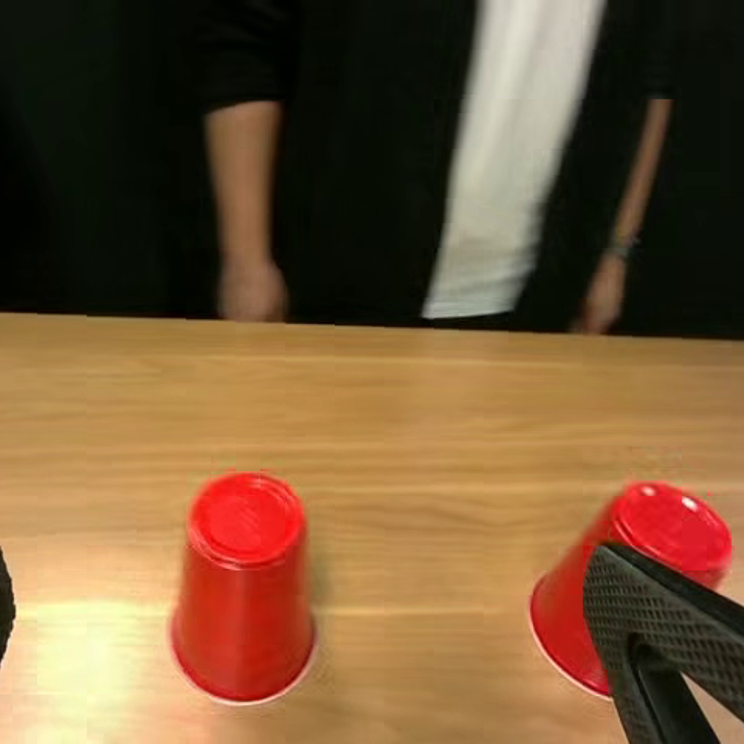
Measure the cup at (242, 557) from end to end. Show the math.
Actual size ≈ 13.7 cm
Edge pixels: (242, 473), (242, 702)
Size in pixels = 702 − 473 = 229 px
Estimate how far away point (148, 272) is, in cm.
69.7
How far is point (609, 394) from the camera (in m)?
0.615
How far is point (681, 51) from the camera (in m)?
0.581
